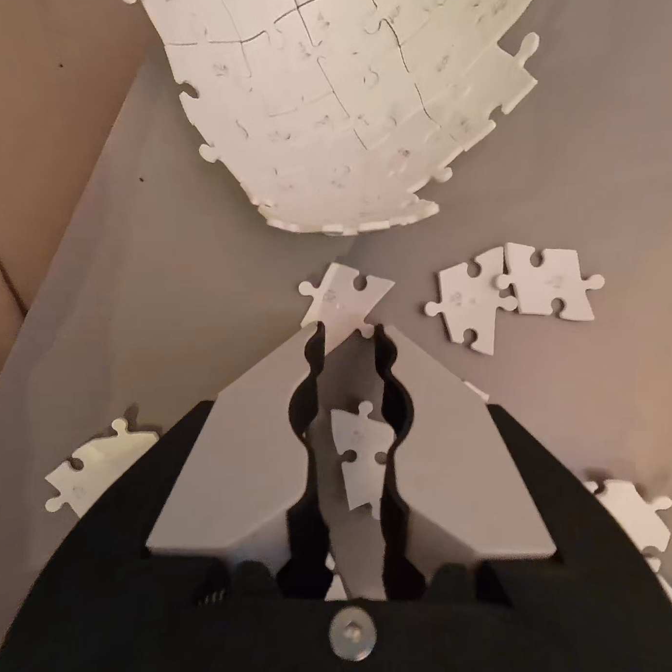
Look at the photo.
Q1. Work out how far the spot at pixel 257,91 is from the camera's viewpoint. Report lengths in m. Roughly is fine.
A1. Around 0.15 m.

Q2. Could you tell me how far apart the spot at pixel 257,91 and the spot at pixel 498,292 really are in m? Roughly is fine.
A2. It's about 0.11 m.

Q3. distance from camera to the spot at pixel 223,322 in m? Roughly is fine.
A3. 0.16 m from the camera.

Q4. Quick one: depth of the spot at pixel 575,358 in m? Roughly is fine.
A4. Somewhere near 0.15 m.

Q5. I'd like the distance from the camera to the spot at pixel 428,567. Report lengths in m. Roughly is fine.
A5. 0.07 m from the camera.

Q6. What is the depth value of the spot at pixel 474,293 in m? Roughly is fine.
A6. 0.15 m, roughly.

